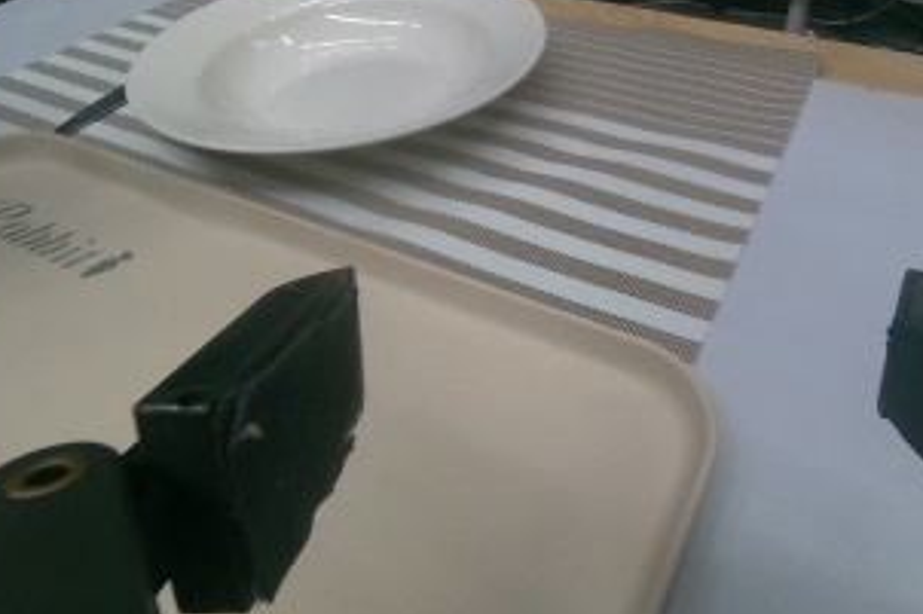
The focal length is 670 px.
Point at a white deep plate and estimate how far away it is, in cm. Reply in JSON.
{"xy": [337, 59], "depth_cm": 39.4}
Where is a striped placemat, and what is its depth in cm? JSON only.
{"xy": [576, 197], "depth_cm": 30.2}
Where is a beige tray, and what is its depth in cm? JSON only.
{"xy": [505, 520], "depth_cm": 19.1}
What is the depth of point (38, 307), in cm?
25.9
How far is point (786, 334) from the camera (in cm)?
24.1
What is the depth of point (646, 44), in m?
0.41
